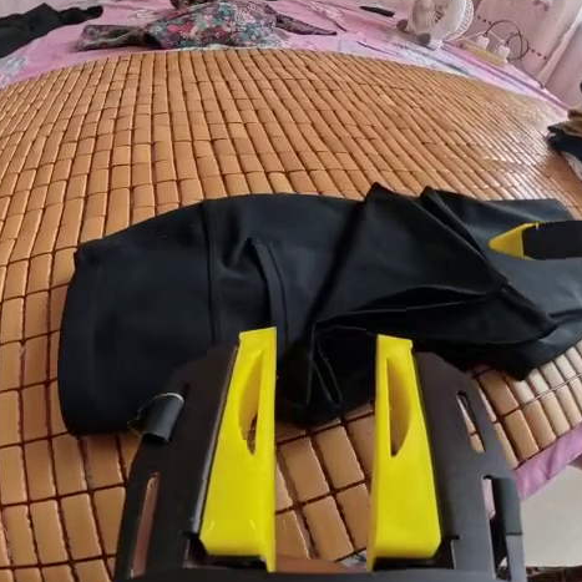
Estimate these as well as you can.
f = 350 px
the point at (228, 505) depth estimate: 6.4 centimetres
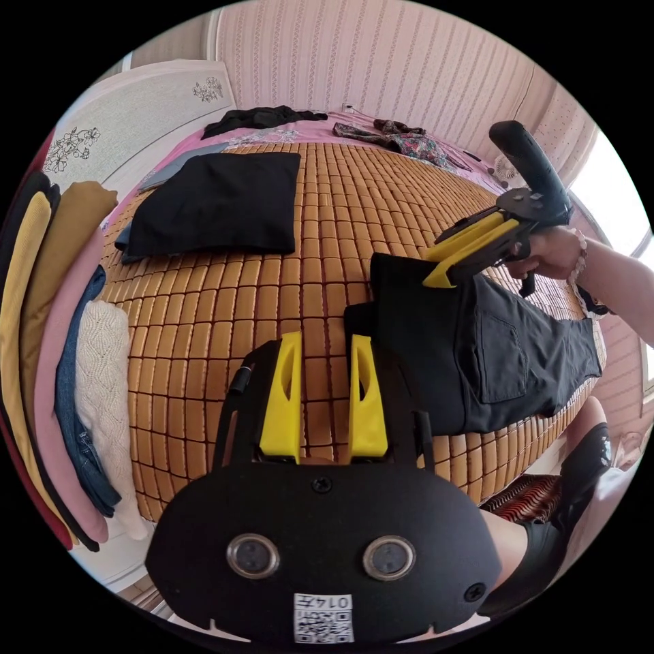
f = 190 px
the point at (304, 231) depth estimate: 22.1 centimetres
